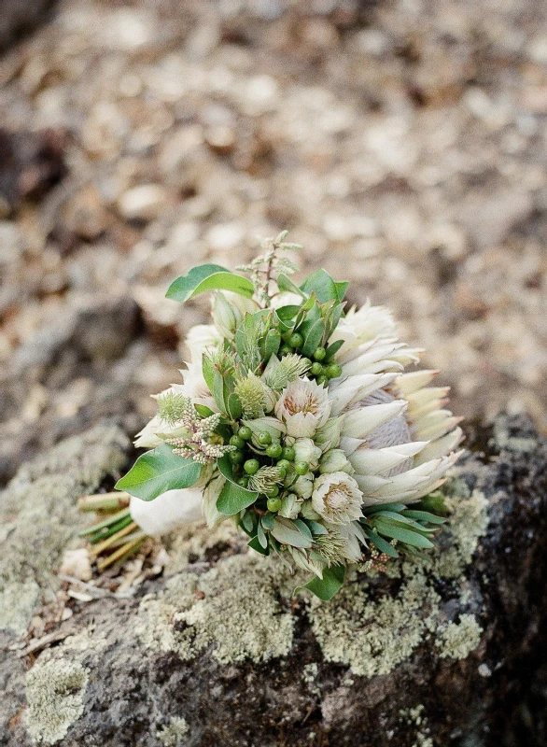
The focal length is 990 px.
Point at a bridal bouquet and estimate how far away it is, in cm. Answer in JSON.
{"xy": [292, 428], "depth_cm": 73.0}
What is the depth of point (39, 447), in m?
1.04
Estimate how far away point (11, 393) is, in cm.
113.4
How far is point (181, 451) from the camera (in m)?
0.72
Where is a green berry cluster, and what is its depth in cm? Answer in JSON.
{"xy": [263, 458], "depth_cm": 74.2}
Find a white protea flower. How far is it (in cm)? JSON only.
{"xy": [391, 417], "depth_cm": 75.5}
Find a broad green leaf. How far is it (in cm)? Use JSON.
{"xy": [208, 283], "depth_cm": 78.0}
